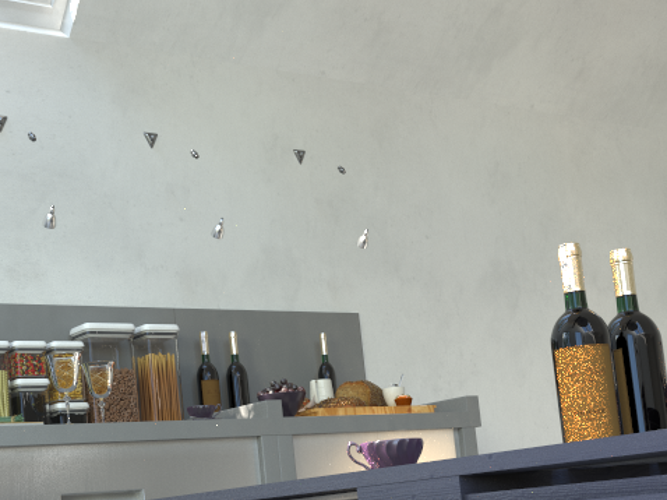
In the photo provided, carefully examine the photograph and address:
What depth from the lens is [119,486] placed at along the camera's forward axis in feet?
10.2

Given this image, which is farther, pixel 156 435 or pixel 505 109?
pixel 505 109

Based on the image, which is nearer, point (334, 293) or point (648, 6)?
point (334, 293)

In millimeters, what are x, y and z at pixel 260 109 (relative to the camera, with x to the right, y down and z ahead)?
(-256, -490, 4399)

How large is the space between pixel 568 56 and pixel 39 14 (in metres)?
2.25

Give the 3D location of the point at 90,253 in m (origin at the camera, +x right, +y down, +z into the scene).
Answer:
(-0.77, 0.01, 3.85)

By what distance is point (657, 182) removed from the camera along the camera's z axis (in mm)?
5661

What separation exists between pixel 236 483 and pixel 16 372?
723mm

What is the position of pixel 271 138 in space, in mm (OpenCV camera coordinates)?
(-218, -388, 4400)

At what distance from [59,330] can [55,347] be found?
0.17 metres

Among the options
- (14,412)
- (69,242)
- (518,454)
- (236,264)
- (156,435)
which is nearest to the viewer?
(518,454)

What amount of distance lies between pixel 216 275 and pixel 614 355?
2333 millimetres

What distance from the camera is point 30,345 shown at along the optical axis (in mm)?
3492

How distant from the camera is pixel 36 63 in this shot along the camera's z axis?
391 cm

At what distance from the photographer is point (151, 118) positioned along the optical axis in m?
4.11

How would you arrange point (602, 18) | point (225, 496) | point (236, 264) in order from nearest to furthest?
point (225, 496), point (236, 264), point (602, 18)

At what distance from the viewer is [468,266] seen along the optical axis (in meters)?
4.83

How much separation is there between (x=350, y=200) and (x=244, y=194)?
0.47 metres

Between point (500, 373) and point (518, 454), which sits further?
point (500, 373)

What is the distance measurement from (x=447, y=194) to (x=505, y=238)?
0.33 metres

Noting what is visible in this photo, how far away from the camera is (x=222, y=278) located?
413 centimetres

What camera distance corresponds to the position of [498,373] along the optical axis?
15.7 feet

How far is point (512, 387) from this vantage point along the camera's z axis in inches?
190
